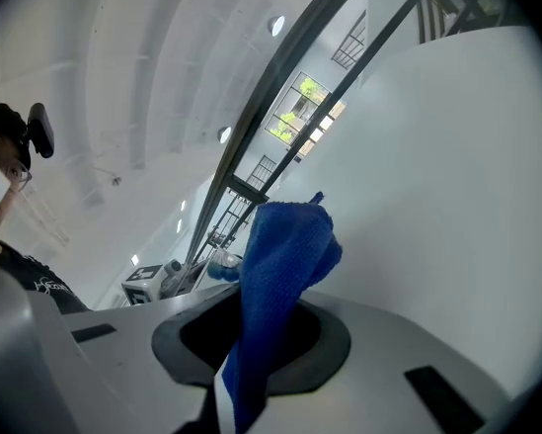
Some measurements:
- point (250,340) camera depth: 0.08 metres
- point (163,283) camera depth: 0.20 metres
- point (125,216) to point (178,122) straight line: 2.95 metres
- measured depth of point (125,216): 2.74 metres
- depth of point (178,122): 3.33 metres
- estimated depth of point (302,275): 0.09 metres
